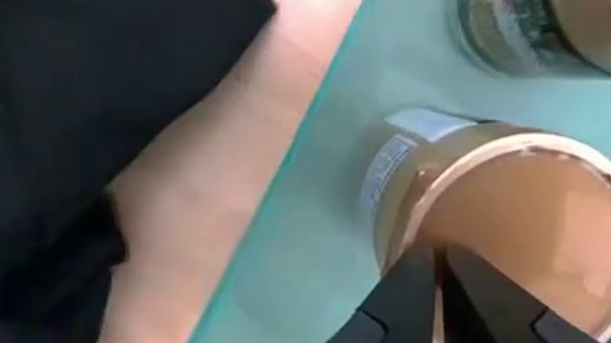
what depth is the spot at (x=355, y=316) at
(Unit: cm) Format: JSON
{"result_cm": 7}
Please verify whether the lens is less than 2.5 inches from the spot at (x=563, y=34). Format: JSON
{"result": false}
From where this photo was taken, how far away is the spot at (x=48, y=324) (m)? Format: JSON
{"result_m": 0.17}
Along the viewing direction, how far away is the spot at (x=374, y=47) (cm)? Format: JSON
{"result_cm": 21}
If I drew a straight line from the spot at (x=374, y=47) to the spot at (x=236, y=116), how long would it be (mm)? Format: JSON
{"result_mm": 61}
